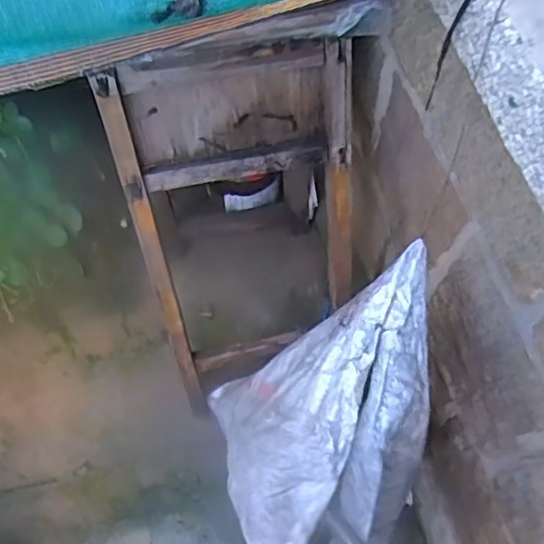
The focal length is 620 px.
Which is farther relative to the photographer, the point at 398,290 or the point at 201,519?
the point at 201,519

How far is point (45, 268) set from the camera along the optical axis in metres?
1.38

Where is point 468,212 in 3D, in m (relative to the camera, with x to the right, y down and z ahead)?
(0.261, -0.080, 0.824)

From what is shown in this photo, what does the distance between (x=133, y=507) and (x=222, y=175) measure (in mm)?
727

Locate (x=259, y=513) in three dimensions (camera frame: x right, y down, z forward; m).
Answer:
(-0.015, 0.285, 0.726)

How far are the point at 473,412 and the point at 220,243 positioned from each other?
27.91 inches

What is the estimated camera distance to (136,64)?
84.0 cm

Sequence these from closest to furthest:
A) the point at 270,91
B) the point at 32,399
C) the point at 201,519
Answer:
the point at 270,91 < the point at 201,519 < the point at 32,399

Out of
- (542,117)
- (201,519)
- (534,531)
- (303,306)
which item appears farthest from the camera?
(303,306)

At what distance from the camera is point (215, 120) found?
0.95 m

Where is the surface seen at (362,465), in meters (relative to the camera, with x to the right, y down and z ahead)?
(0.099, 0.213, 0.677)

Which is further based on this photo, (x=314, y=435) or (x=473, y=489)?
(x=473, y=489)

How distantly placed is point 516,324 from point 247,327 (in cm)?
81.7

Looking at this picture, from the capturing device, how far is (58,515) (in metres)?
1.24

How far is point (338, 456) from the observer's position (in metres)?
0.66

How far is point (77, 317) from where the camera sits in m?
1.42

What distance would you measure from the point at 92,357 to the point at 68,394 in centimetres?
9.7

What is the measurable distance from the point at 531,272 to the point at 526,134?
0.744ft

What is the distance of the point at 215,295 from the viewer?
4.791 feet

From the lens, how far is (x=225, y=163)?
98.2 cm

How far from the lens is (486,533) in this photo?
3.361 ft

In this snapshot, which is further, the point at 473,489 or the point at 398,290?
the point at 473,489

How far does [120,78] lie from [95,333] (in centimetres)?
73.1
